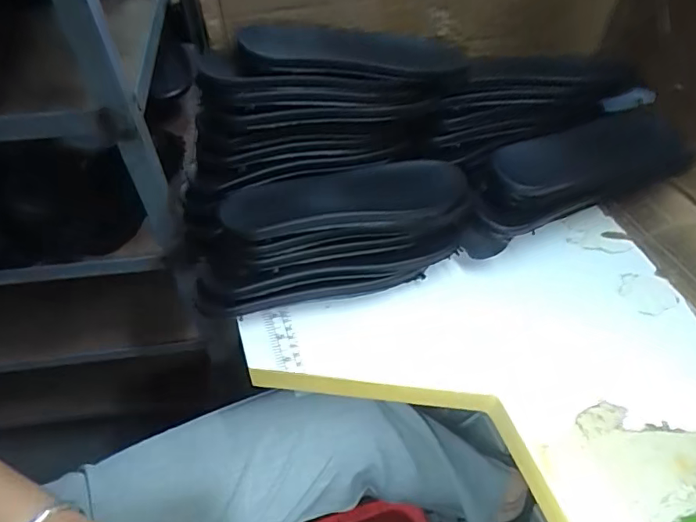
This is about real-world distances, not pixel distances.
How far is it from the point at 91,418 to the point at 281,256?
0.874 metres

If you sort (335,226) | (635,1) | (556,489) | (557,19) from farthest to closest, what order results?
(557,19) → (635,1) → (335,226) → (556,489)

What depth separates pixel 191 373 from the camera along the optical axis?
3.751ft

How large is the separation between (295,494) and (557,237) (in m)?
0.392

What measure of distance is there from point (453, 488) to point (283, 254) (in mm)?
411

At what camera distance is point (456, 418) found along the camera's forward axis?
0.978 metres

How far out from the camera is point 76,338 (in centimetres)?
89.7

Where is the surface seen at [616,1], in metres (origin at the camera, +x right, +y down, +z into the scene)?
(0.328, -0.316, 0.602)

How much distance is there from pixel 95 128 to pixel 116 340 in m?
0.486

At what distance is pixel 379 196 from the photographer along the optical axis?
0.478 m

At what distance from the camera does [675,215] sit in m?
0.564

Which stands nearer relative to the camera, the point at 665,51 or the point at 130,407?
the point at 665,51

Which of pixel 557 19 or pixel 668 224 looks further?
pixel 557 19

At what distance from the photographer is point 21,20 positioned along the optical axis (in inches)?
19.30

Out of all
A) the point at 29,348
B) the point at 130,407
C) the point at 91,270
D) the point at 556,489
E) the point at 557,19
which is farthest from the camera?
the point at 130,407

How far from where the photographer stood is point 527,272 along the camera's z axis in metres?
0.544

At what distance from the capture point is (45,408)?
3.558 ft

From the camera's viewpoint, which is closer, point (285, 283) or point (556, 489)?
point (556, 489)

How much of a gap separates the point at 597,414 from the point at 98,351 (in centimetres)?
83.6

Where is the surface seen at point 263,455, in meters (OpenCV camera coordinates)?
(-0.086, 0.196, 0.498)

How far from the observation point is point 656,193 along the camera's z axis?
0.571 meters

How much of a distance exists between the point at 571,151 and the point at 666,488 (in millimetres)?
331

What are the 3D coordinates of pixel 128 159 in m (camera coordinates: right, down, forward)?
(-0.256, -0.118, 0.576)
